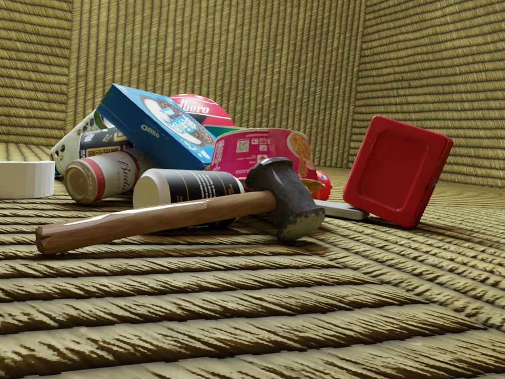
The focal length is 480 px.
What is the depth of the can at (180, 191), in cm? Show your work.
Edge pixels: (133, 193), (236, 219)
Physical size: about 12.9 cm
Apparent size = sqrt((236 - 133)^2 + (219 - 193)^2) = 106 px
Distance = focal length * physical size / apparent size = 480 * 12.9 / 106 = 58.4 cm
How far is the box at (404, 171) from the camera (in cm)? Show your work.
Edge pixels: (414, 125), (376, 215)
Physical size: about 15.9 cm
Apparent size = sqrt((414 - 376)^2 + (215 - 125)^2) = 98 px
Distance = focal length * physical size / apparent size = 480 * 15.9 / 98 = 77.9 cm
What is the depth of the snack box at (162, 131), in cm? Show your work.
Edge pixels: (110, 86), (206, 169)
Physical size: about 22.1 cm
Apparent size = sqrt((206 - 110)^2 + (169 - 86)^2) = 127 px
Distance = focal length * physical size / apparent size = 480 * 22.1 / 127 = 83.5 cm
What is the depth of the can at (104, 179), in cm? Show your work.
Edge pixels: (65, 188), (151, 160)
Physical size: about 14.2 cm
Apparent size = sqrt((151 - 65)^2 + (188 - 160)^2) = 90 px
Distance = focal length * physical size / apparent size = 480 * 14.2 / 90 = 75.7 cm
